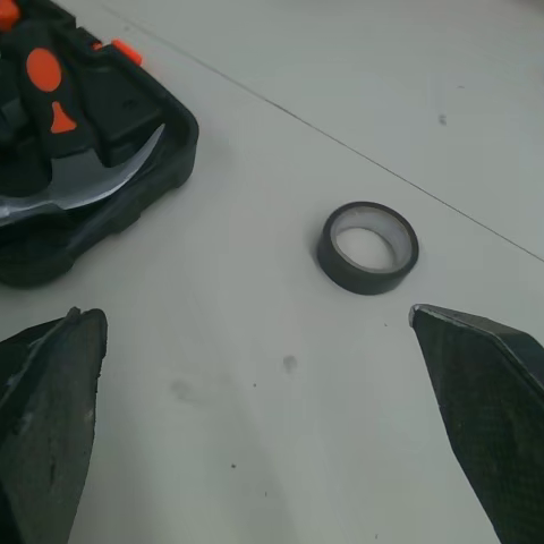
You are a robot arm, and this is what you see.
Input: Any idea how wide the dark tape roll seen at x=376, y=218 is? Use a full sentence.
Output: To fit around the dark tape roll seen at x=376, y=218, the fingers should spread 5.1 cm.
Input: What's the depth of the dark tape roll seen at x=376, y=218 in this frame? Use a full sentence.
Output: The camera's distance to the dark tape roll seen at x=376, y=218 comes out to 25.3 cm.
